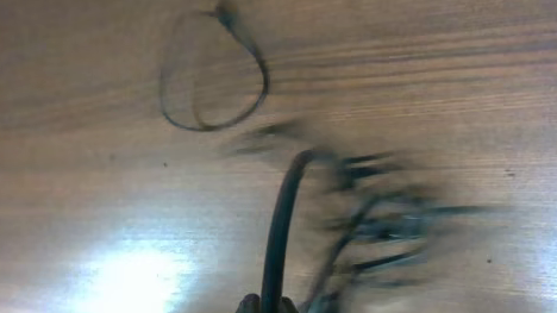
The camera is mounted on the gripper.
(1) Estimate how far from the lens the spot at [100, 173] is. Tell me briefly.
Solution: Looks like 0.436 metres.
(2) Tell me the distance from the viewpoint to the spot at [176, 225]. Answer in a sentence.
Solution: It's roughly 0.414 metres from the lens.
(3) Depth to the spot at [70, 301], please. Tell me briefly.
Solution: Maybe 0.493 metres.
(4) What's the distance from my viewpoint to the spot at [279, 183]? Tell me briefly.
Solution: Close to 0.365 metres.
